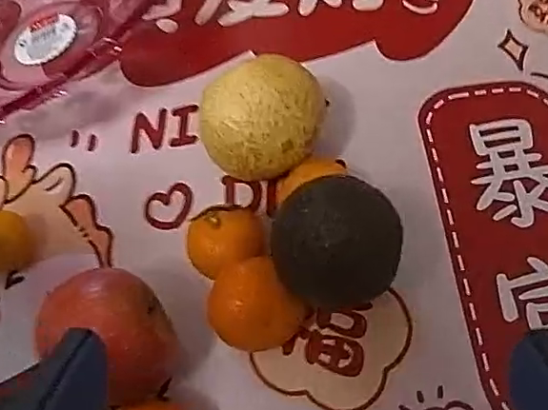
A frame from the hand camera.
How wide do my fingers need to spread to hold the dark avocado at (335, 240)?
About 0.054 meters.

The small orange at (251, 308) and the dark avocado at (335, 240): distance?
About 0.057 meters.

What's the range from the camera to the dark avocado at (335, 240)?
About 0.222 meters.

